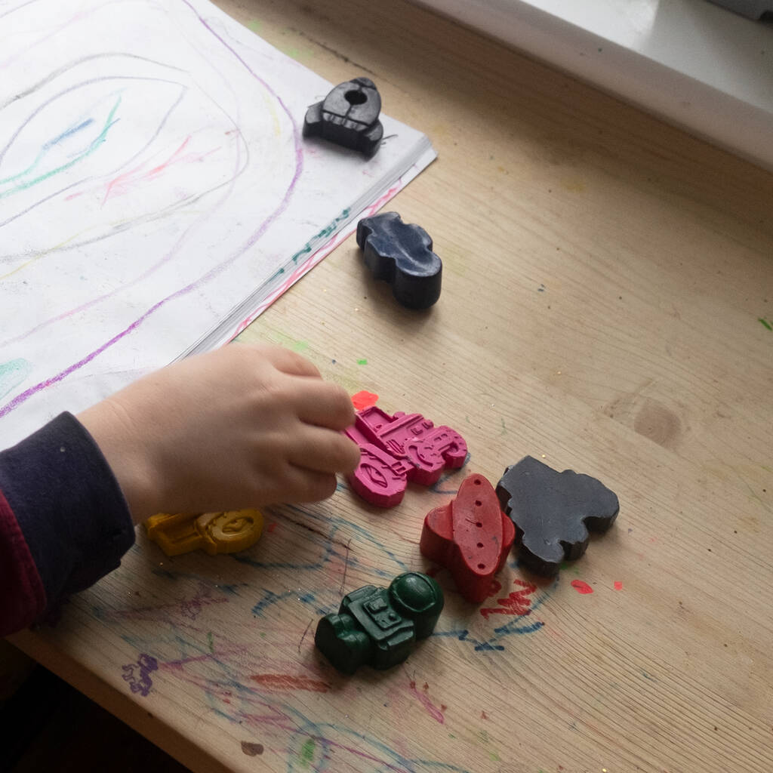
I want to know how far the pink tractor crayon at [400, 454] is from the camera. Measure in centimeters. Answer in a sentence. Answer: Measured from the camera, the pink tractor crayon at [400, 454] is 47.8 cm away.
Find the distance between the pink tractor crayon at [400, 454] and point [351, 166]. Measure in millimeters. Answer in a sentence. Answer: Going straight from the pink tractor crayon at [400, 454] to point [351, 166] covers 159 mm.
